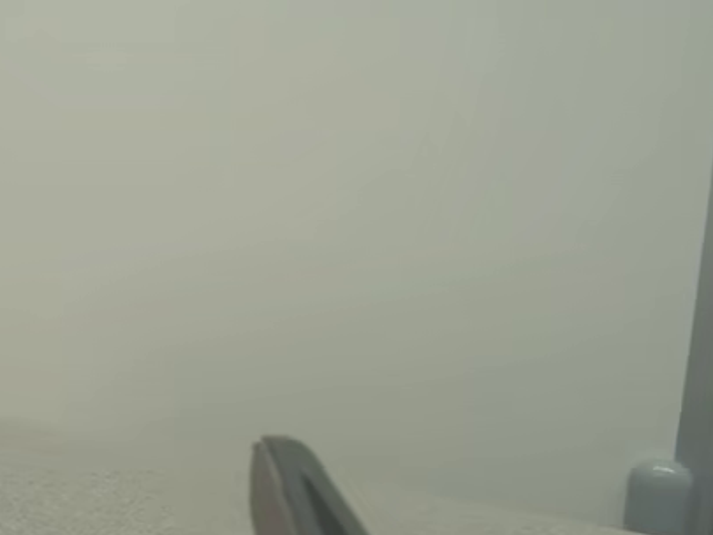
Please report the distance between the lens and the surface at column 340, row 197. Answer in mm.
Somewhere near 696 mm.
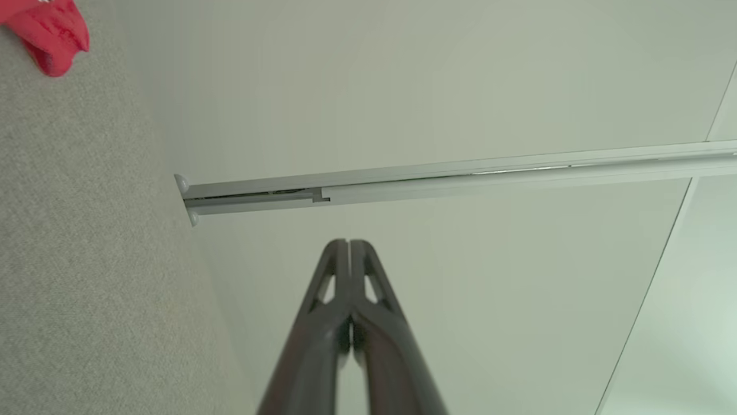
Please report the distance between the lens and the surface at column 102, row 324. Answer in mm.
Somewhere near 226 mm.
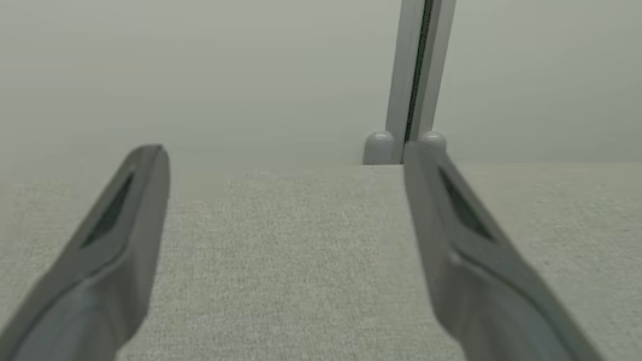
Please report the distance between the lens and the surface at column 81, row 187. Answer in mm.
Somewhere near 419 mm.
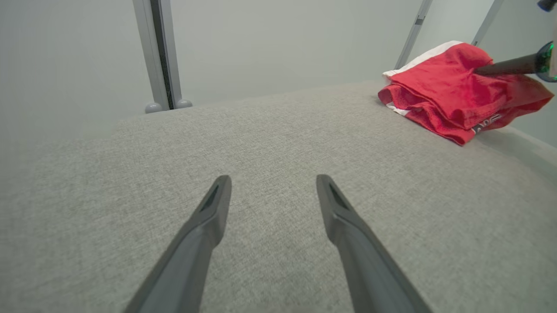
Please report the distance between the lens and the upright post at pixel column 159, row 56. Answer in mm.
Somewhere near 481 mm.
